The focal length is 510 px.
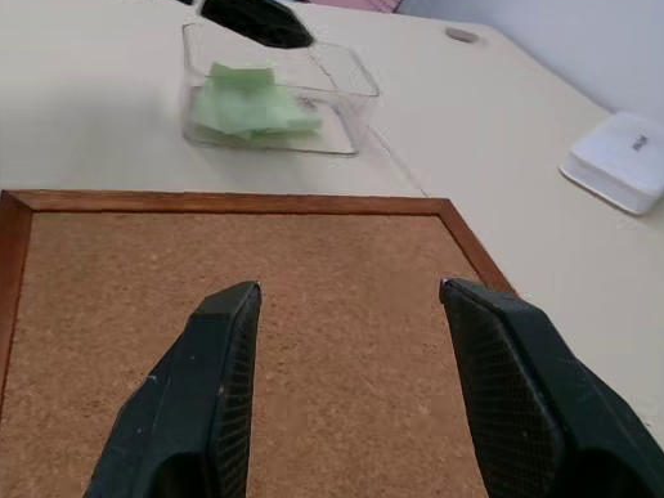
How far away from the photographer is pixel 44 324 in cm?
21.4

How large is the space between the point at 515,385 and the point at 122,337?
0.19 m

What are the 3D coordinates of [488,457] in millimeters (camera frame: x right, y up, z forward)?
(25, -33, 81)

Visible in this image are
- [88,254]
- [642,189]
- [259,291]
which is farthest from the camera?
[642,189]

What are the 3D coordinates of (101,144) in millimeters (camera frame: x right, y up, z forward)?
(-162, 73, 340)

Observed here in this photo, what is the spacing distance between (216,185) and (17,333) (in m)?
0.17

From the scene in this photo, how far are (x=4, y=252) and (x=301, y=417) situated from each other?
167 millimetres

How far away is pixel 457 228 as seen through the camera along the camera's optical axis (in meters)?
0.36

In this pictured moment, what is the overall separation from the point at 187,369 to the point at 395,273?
248 millimetres

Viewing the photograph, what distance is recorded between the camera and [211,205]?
0.30m

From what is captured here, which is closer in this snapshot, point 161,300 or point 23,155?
point 161,300

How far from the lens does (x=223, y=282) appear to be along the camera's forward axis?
0.859 feet

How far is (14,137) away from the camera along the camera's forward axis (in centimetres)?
32.4

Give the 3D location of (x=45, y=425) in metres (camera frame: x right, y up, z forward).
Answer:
(-0.109, -0.067, 0.182)

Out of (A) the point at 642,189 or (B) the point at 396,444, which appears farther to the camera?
(A) the point at 642,189

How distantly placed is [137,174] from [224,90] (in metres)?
0.11

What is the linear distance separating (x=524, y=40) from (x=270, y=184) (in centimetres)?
59.6

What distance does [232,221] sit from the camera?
0.30 metres

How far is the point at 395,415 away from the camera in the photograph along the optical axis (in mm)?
230

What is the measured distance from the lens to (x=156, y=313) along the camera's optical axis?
0.23 meters

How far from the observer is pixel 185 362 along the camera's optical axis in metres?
0.07

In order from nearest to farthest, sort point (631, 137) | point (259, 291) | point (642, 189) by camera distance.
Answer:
point (259, 291) < point (642, 189) < point (631, 137)

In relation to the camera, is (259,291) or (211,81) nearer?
(259,291)
